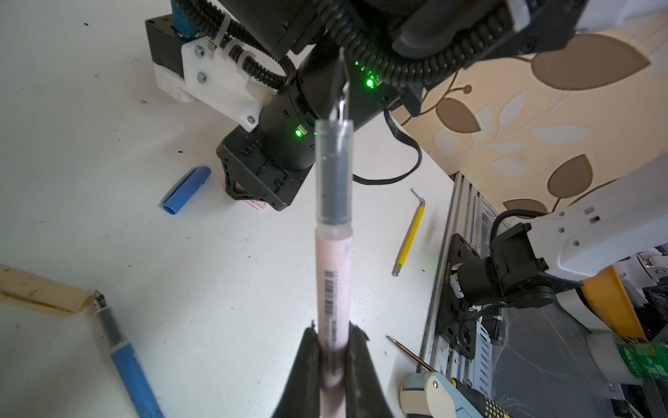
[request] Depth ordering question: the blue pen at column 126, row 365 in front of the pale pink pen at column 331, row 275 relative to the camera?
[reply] nope
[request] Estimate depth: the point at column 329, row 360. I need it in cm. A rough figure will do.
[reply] roughly 8cm
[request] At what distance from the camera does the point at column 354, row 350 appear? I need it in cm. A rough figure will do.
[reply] roughly 8cm
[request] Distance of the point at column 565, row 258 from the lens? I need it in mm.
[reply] roughly 240mm
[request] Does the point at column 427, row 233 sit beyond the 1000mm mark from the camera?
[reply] nope
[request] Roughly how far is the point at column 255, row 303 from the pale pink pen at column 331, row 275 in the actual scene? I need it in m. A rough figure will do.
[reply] roughly 0.19m
